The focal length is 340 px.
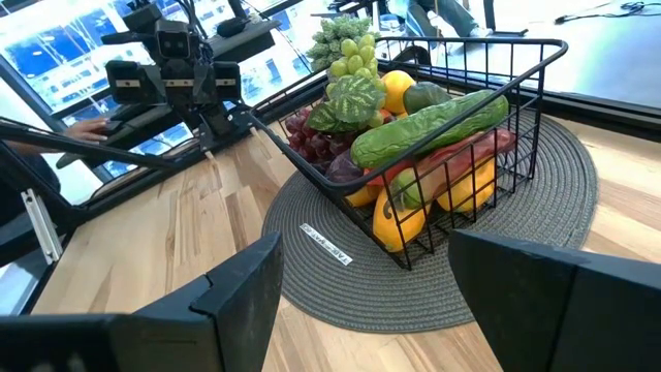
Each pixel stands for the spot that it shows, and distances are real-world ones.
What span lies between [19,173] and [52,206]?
0.08 m

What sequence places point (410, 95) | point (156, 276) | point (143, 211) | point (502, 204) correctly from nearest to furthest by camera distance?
point (502, 204) → point (410, 95) → point (156, 276) → point (143, 211)

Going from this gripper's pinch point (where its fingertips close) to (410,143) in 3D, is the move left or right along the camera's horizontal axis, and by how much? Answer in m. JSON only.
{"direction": "right", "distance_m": 0.048}

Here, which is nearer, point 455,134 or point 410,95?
point 455,134

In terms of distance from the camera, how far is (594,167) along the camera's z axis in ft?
1.03

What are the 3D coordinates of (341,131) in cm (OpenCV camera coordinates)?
(0.5, -5.7, 35.0)

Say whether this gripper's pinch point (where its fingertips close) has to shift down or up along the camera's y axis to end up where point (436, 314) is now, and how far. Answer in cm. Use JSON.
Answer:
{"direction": "down", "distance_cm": 8.2}

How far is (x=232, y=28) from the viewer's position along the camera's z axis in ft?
4.00

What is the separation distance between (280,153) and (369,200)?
277 mm

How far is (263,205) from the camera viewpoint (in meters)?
0.49

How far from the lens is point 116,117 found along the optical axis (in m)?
1.03

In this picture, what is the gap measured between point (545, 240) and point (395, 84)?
24.1cm

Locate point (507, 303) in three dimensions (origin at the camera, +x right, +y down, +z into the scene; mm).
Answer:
(39, 26, 75)

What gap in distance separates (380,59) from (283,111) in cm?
24.9

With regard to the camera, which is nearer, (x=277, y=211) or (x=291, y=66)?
(x=277, y=211)

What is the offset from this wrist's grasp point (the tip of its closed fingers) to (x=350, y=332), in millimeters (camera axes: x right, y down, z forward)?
(2, 103, 169)

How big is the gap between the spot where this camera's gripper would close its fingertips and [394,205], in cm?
15.4

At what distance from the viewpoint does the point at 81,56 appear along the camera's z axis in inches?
133.15

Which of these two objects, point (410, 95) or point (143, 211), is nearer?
point (410, 95)

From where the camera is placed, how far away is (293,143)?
410 millimetres

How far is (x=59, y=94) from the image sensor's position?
11.150ft

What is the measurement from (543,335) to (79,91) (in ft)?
14.72

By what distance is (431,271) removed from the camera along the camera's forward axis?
0.29 m

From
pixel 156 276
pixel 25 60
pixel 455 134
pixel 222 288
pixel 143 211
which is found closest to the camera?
pixel 222 288

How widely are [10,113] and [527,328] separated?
4.03 metres

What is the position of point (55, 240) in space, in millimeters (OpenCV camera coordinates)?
(-529, 101, 621)

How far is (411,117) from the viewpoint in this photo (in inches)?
10.80
